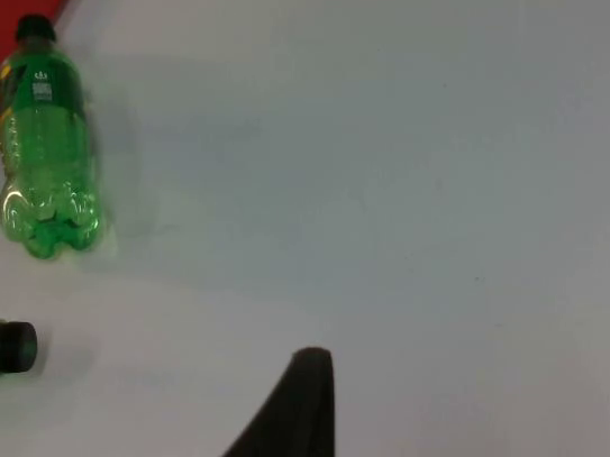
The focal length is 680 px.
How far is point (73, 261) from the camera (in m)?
0.47
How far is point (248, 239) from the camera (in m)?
0.49
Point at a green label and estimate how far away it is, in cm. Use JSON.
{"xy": [38, 80], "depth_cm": 50.4}
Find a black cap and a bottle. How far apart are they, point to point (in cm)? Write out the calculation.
Black cap: pixel (18, 336), depth ≈ 39.8 cm
Bottle: pixel (51, 207), depth ≈ 44.8 cm
Gap across the image ≈ 7.5 cm
Depth gap = 44.8 − 39.8 = 5.0 cm
Distance = √(gap across the image² + depth gap²) = √(7.5² + 5.0²) = 9.0 cm
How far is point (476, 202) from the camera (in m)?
0.51
